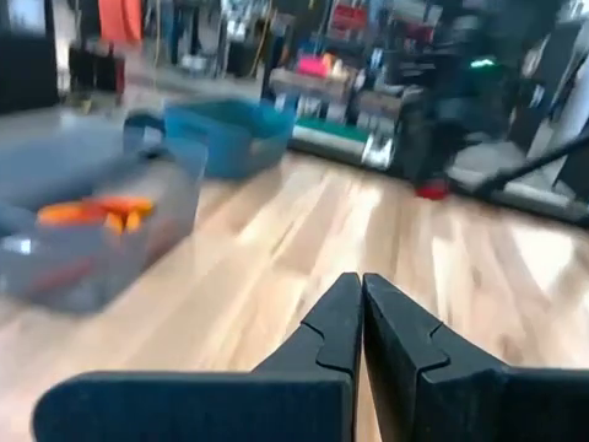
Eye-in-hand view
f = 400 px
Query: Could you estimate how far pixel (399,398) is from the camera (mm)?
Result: 68
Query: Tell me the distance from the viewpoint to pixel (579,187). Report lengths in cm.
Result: 361.6
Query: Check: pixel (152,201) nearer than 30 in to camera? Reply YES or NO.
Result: YES.
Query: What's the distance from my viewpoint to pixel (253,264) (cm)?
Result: 40.0
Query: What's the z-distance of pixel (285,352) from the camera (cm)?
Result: 6.3
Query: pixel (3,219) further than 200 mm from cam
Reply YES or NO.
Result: YES.
